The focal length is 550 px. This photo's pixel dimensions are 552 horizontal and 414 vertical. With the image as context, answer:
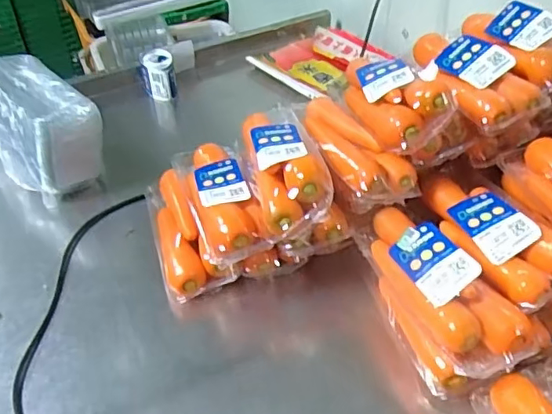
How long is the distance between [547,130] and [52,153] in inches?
26.86

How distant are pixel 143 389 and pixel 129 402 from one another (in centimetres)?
2.0

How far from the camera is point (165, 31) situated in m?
1.63

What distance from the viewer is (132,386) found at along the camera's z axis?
1.971 ft

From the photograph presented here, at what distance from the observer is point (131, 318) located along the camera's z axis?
26.07 inches

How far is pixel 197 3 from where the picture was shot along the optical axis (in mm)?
1798

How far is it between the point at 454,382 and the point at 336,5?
0.98 m

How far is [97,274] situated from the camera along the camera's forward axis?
27.94 inches

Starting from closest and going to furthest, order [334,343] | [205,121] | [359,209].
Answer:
[359,209]
[334,343]
[205,121]

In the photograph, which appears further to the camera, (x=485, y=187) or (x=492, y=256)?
(x=485, y=187)

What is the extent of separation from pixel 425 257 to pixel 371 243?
80 millimetres

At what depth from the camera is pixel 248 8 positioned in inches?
65.83

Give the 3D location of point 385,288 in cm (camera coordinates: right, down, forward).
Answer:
(12.7, 9.5, 63.8)

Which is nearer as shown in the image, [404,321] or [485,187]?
[404,321]

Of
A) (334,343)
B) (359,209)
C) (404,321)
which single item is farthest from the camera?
(334,343)

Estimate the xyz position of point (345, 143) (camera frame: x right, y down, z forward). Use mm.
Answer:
(89, -82, 703)

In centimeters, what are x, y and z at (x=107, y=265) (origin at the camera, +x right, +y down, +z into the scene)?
(-22.3, 7.7, 72.5)

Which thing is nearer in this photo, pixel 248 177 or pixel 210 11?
pixel 248 177

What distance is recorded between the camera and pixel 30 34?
2220mm

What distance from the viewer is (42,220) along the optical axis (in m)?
0.86

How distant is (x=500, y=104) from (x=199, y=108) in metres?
0.61

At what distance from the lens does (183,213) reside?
0.72 meters

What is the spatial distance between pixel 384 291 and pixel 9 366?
17.45 inches
